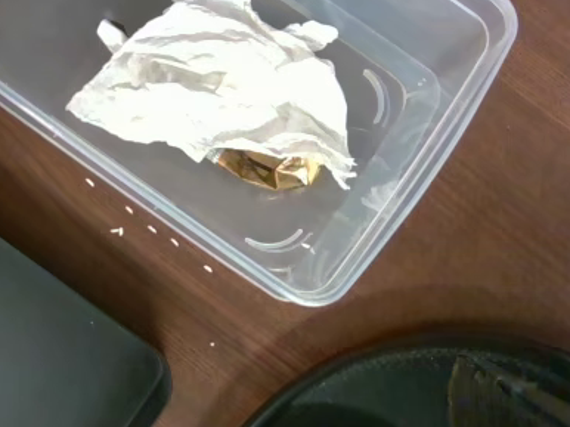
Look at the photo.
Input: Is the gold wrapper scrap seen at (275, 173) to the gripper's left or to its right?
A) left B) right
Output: B) right
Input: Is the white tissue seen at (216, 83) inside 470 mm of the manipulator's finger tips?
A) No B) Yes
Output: B) Yes
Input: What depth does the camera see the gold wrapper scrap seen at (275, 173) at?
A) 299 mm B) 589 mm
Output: A) 299 mm
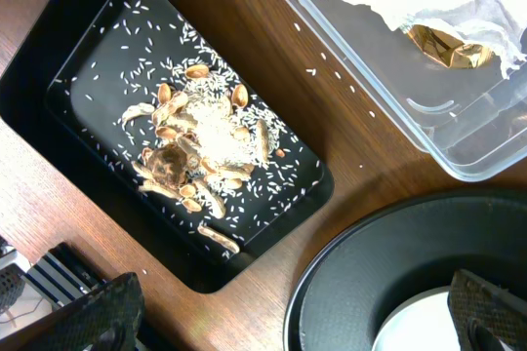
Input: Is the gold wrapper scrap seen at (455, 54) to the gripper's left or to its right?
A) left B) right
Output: B) right
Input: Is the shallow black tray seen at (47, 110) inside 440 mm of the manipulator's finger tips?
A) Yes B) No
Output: A) Yes
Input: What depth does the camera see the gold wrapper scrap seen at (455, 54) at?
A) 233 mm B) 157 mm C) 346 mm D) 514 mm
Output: A) 233 mm
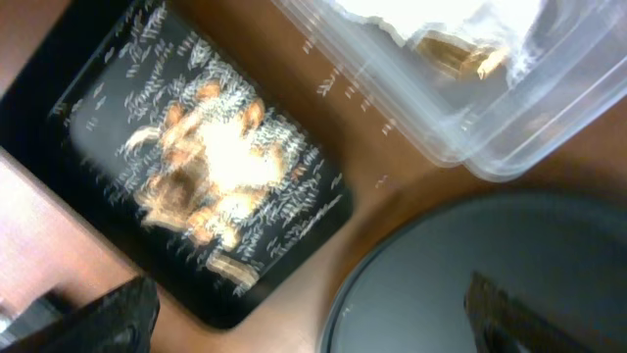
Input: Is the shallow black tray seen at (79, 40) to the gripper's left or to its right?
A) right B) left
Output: B) left
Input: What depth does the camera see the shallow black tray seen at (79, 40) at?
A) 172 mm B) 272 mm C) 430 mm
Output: B) 272 mm
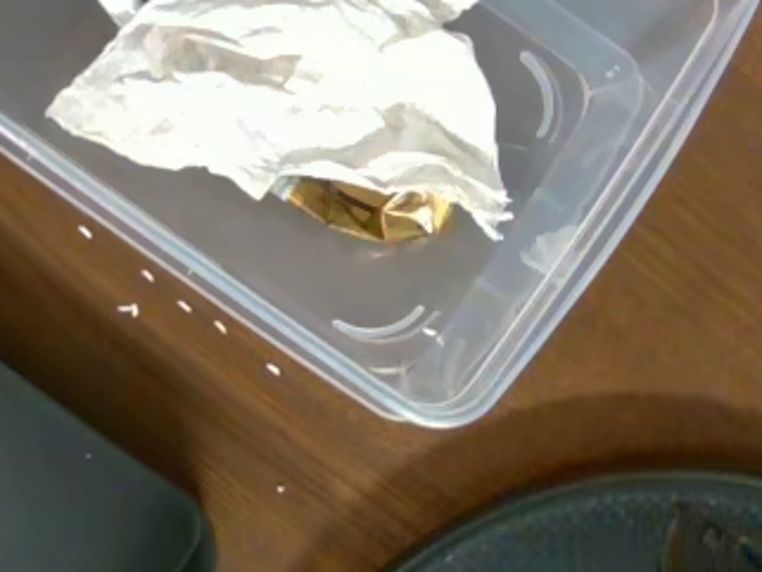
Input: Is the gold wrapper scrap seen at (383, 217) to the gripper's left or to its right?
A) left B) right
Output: B) right
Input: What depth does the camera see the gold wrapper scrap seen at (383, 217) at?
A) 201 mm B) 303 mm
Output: B) 303 mm
